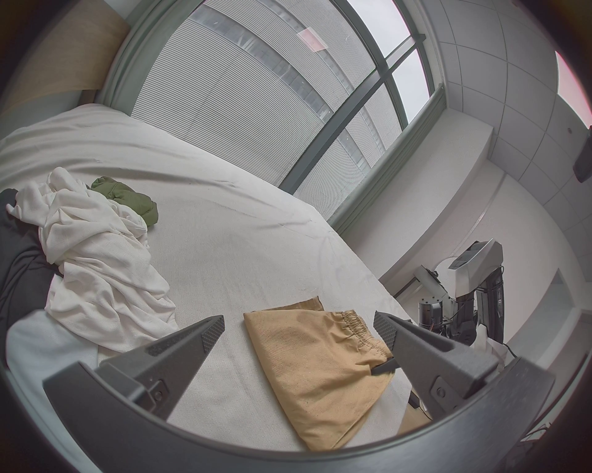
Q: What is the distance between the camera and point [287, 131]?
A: approx. 116 centimetres
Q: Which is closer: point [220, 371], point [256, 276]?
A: point [220, 371]
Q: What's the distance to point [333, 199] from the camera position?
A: approx. 179 centimetres
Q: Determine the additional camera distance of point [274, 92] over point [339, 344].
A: approx. 63 centimetres
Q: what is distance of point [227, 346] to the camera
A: approx. 19 centimetres
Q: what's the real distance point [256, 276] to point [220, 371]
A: approx. 21 centimetres
